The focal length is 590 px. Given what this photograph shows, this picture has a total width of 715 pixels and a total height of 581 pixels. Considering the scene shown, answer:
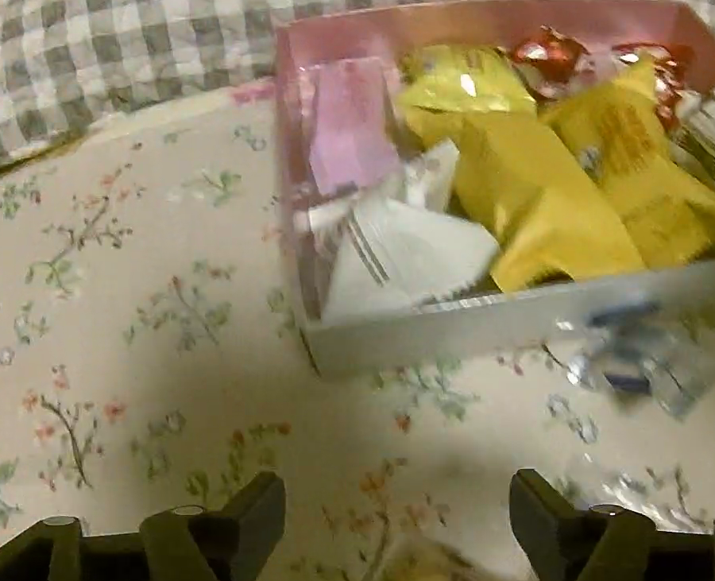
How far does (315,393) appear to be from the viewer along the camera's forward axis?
9.22 inches

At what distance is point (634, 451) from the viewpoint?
0.209 m

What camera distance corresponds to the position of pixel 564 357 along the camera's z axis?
0.235 meters

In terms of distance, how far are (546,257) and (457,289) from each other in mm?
35

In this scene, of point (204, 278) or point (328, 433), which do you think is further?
point (204, 278)

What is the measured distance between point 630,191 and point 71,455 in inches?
10.04

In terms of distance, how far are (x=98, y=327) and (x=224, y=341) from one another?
63mm

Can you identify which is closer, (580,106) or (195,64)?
(580,106)

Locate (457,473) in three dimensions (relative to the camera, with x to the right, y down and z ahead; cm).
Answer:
(3.7, 6.8, 21.3)

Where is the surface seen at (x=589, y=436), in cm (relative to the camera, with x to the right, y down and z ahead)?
(9.1, 5.7, 21.5)

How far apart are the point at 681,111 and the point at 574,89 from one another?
65mm

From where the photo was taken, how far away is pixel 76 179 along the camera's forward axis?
1.008 feet

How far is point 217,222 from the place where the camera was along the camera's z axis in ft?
0.930

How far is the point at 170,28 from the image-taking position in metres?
0.309

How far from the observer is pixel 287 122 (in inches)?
10.25

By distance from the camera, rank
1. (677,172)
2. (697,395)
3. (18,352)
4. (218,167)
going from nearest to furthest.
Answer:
(697,395) → (677,172) → (18,352) → (218,167)

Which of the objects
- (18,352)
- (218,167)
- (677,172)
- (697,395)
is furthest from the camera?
(218,167)

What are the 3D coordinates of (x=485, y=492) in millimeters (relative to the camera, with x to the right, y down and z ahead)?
(47, 75, 208)

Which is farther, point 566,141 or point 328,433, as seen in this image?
point 566,141

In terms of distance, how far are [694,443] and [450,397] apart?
10.3cm

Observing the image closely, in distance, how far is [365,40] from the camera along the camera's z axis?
31.3 centimetres

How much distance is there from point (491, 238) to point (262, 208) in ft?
0.393

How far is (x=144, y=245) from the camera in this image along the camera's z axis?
0.279m
